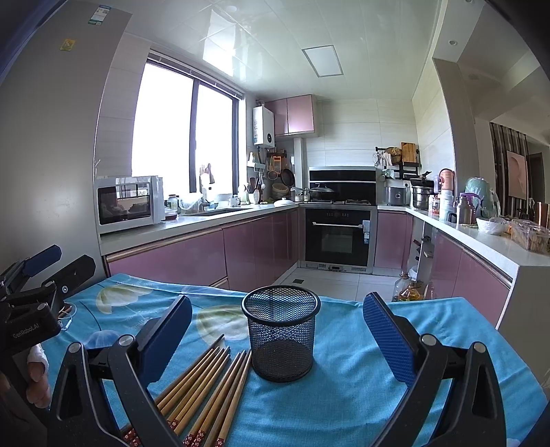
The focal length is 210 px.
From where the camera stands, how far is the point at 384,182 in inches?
96.64

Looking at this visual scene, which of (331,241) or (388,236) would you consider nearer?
(388,236)

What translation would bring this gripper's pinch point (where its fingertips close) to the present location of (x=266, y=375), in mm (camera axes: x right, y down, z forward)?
(-13, 135, 93)

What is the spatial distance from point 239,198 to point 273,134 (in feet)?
3.483

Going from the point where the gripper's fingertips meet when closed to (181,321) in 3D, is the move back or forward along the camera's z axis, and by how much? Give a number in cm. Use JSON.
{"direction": "back", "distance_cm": 3.8}

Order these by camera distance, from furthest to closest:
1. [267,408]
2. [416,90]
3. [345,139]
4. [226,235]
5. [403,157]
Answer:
[345,139] > [403,157] > [416,90] > [226,235] > [267,408]

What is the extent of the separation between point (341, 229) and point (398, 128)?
1654 mm

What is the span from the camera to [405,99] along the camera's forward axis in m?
2.043

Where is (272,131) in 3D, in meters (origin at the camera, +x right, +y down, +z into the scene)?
(-0.057, -1.472, 2.646)

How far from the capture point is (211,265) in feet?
3.833

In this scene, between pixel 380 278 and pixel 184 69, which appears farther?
pixel 380 278

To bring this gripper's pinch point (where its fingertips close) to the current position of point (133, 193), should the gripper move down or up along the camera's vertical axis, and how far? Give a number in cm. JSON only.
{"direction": "up", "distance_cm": 25.0}

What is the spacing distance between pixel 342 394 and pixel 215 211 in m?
1.756

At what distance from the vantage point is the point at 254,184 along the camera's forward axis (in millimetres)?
2474

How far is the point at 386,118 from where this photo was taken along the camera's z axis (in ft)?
7.418

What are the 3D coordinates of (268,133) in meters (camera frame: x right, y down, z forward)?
(-0.110, -1.391, 2.569)

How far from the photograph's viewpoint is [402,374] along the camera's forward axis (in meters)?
0.061

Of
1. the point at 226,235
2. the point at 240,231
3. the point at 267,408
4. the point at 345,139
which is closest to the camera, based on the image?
the point at 267,408

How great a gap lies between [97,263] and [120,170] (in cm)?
91.3

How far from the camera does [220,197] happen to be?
2029 mm

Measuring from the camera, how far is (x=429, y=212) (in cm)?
150.0

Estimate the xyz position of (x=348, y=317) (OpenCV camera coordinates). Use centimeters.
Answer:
(13.0, 14.3, 34.8)

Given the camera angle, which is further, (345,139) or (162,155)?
(345,139)

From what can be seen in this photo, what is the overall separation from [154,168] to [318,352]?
5.680 feet

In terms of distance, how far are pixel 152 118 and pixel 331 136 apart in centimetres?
229.3

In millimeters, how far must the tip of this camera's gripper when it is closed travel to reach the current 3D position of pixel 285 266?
2202

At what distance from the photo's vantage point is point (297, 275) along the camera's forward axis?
242.3 cm
